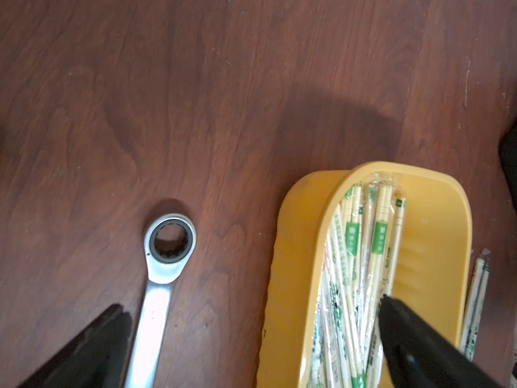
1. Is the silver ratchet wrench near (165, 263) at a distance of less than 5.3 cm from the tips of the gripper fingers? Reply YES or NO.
NO
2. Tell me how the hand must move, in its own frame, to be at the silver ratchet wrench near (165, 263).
left by 5.7 cm, then down by 3.9 cm, then forward by 5.4 cm
